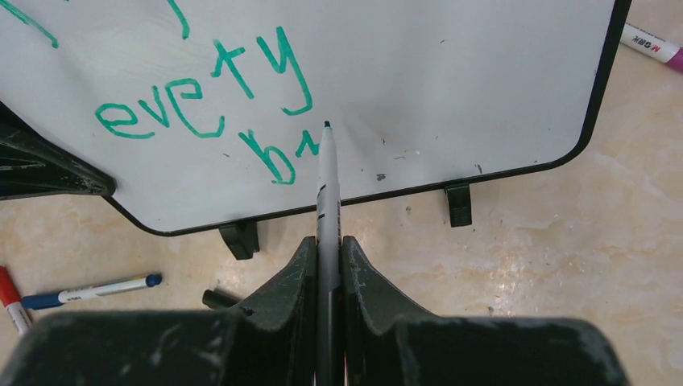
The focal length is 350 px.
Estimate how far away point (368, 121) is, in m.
0.189
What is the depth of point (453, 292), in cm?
23.4
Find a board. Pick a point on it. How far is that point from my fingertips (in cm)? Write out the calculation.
Where the fingertips would meet: at (332, 243), depth ≈ 14.9 cm
Board: at (186, 92), depth ≈ 17.6 cm
Forward = object depth - fingertip depth = 17.6 - 14.9 = 2.7 cm
Right of the fingertips ≈ -7.5 cm
Down from the fingertips ≈ -7.3 cm
Straight-line distance = sqrt(forward^2 + right^2 + down^2) = sqrt(2.7^2 + (-7.5)^2 + (-7.3)^2) = 10.8 cm
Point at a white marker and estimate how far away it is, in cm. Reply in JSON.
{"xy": [639, 39], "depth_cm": 20.7}
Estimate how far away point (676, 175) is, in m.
0.207
